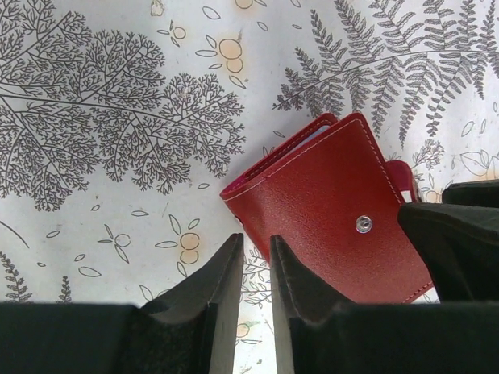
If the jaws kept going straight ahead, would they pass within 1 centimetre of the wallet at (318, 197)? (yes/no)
No
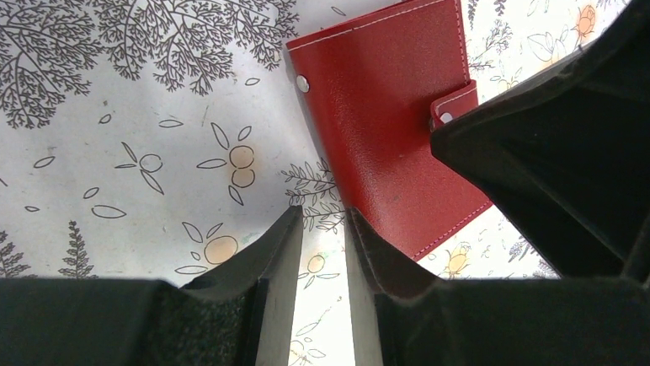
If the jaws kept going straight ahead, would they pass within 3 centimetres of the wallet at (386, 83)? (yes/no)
No
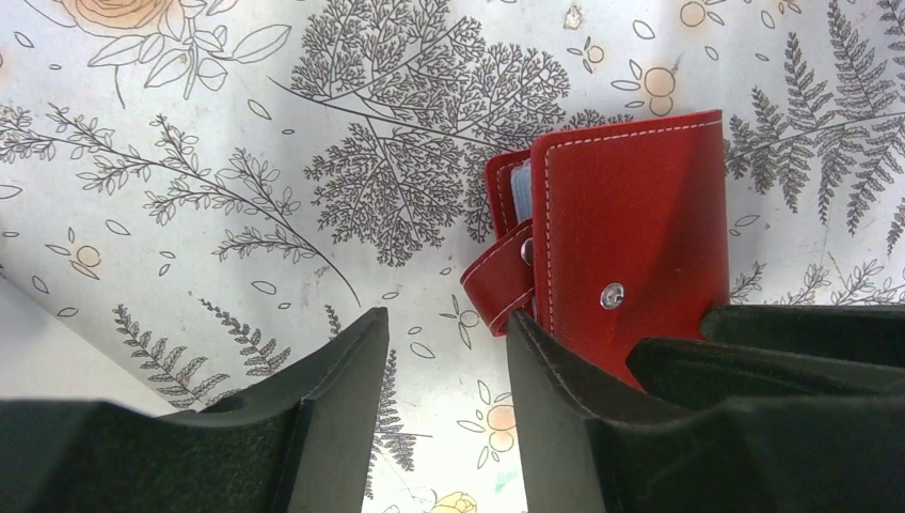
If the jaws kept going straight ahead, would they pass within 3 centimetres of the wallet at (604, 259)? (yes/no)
No
